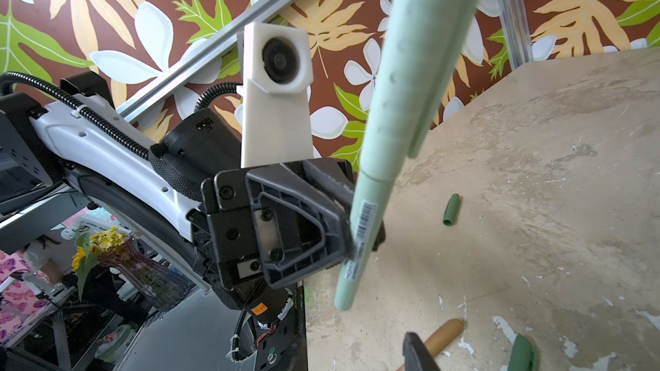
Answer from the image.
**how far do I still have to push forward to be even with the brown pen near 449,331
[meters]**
It's 0.108 meters.

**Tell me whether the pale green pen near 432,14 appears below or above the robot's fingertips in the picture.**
The pale green pen near 432,14 appears above the robot's fingertips in the picture.

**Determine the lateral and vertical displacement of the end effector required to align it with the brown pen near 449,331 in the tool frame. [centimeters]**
Move the gripper 10.0 centimeters right and 13.0 centimeters down.

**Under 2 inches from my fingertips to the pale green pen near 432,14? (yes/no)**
No

